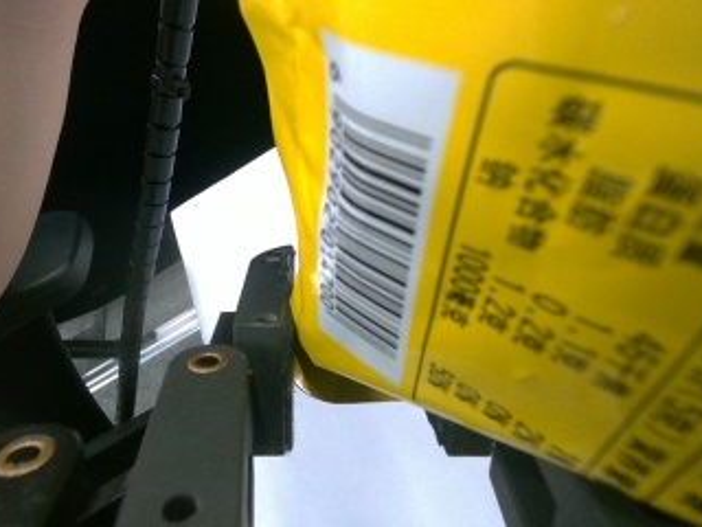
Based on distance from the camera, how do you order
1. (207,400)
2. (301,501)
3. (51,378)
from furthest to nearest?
(51,378) → (301,501) → (207,400)

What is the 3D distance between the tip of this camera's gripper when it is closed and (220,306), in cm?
21.6

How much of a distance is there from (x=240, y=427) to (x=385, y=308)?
1.10 inches

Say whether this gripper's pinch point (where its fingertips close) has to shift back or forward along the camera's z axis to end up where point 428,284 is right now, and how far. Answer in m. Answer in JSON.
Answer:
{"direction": "back", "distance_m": 0.044}

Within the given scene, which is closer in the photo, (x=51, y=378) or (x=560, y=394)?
(x=560, y=394)

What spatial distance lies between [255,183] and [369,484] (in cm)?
25.5

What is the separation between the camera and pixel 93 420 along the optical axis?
33.7 cm

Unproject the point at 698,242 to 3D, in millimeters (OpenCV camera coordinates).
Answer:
(35, -2, 51)

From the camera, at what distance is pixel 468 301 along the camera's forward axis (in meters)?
0.07

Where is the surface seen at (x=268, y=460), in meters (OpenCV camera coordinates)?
(-0.040, 0.095, 0.229)

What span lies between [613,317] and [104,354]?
1406 mm

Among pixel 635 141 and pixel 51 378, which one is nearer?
pixel 635 141

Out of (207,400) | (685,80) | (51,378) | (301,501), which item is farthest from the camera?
(51,378)

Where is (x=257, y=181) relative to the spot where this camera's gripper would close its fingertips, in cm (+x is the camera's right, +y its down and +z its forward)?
(-7.6, -7.4, 27.2)

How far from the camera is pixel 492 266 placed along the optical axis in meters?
0.06

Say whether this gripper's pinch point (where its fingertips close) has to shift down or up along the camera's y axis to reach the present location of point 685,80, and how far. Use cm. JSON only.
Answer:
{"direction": "up", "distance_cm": 2.3}

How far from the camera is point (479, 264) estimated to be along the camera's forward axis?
0.06 m

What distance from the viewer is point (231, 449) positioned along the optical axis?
59mm

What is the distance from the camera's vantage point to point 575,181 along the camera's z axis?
0.163ft

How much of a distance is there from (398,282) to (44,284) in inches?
9.64

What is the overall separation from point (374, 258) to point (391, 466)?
0.16 meters

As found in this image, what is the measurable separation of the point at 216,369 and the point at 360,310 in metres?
0.03

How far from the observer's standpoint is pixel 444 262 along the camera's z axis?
0.189ft

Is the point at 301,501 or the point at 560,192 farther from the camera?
the point at 301,501

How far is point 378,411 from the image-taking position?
0.734ft

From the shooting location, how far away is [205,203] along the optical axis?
393 millimetres

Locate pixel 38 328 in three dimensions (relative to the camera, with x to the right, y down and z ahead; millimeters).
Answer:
(-192, 40, 277)
